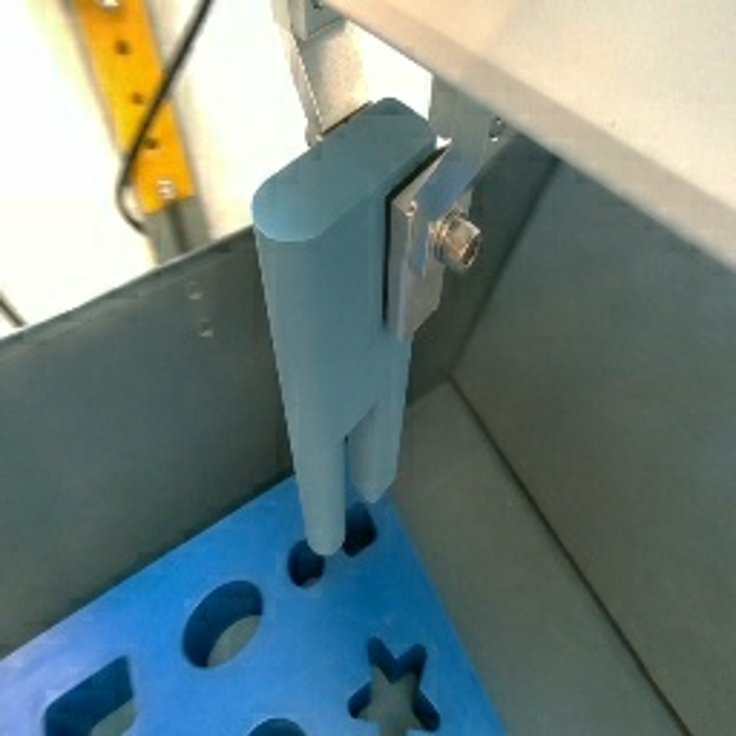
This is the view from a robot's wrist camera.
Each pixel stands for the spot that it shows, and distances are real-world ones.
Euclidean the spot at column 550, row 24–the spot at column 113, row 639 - 28.1 cm
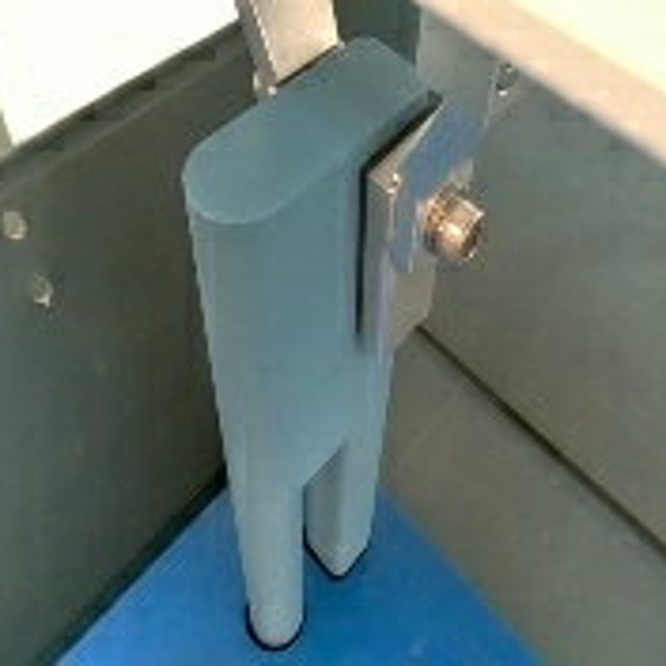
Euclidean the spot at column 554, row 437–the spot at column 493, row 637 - 12.2 cm
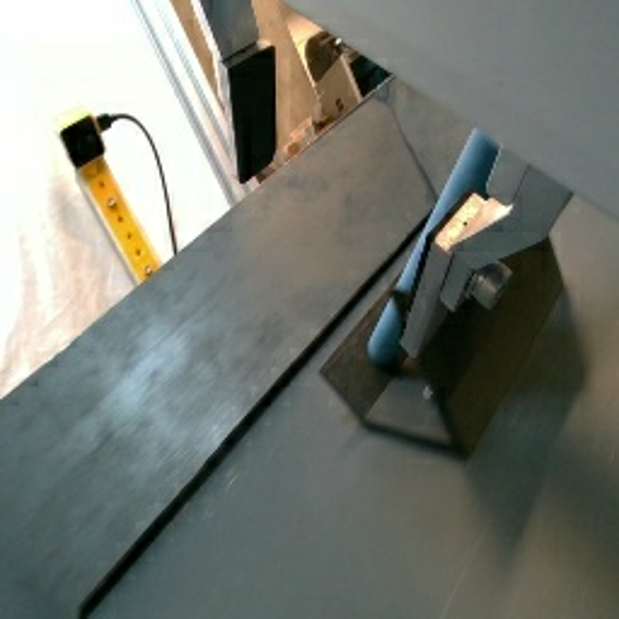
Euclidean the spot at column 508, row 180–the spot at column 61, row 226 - 54.8 cm
